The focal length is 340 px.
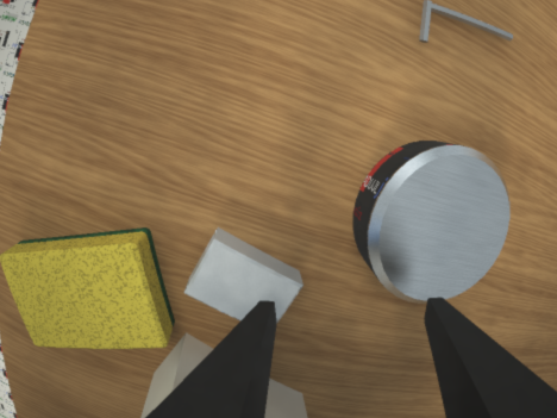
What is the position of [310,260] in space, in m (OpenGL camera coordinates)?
(0.017, -0.028, -0.189)

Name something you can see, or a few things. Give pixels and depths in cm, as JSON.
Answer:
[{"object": "sponge", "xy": [91, 291], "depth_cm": 15.8}, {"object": "hex key", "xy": [458, 17], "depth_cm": 15.2}, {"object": "block", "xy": [242, 278], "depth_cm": 16.7}, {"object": "can", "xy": [431, 219], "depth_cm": 15.0}]

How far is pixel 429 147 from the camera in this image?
0.488 ft

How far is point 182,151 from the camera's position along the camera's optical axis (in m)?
0.17

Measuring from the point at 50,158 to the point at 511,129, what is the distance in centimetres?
27.5

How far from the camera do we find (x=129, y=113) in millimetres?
161

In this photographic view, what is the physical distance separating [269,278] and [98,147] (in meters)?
0.11

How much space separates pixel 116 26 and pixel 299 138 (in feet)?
0.38

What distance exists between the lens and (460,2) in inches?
6.04

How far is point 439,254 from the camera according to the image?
155mm

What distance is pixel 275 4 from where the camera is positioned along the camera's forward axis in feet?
0.49

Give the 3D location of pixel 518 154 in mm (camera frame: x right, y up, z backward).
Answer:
(153, 34, -181)

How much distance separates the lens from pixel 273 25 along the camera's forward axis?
6.07 inches

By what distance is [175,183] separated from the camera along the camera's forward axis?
0.567 feet
